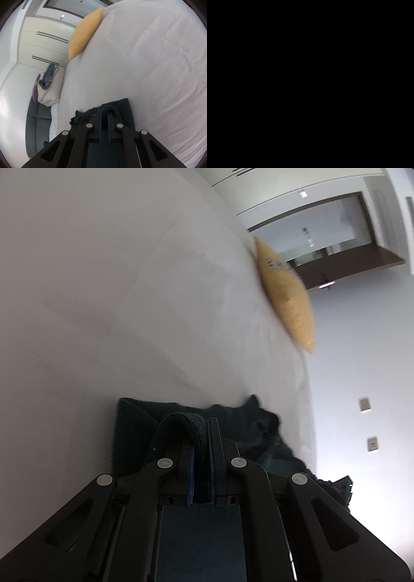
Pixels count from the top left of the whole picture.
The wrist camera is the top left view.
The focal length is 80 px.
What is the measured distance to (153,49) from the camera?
9.9 centimetres

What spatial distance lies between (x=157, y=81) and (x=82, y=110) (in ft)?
0.906

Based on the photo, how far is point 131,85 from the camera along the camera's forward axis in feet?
0.435

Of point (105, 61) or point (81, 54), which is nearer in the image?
point (105, 61)

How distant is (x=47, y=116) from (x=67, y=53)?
1.597m

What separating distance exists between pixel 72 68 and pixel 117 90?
0.708 m

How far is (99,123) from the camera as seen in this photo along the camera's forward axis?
0.273 feet

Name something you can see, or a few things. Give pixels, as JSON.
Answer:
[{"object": "grey sofa", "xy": [36, 124]}]

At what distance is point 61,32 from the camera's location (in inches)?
52.30

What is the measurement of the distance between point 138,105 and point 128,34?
165 millimetres

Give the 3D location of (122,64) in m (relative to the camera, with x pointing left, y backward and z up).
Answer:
(-0.041, -0.162, 0.050)

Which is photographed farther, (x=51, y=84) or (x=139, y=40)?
(x=51, y=84)

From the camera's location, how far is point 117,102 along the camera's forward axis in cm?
14.2

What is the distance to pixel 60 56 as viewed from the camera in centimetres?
180.5

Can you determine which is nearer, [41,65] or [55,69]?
[55,69]

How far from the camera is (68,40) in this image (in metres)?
1.533

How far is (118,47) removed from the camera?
0.182 metres

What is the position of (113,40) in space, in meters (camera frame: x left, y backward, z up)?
(-0.033, -0.210, 0.145)
